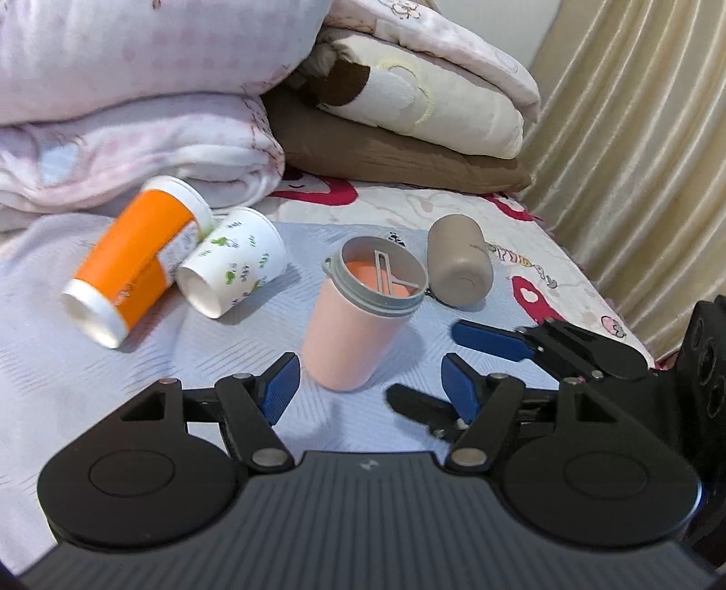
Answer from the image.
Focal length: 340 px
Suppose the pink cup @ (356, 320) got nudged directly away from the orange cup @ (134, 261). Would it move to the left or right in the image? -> Right
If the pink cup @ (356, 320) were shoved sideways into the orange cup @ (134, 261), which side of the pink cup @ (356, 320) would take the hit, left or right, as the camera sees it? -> Left
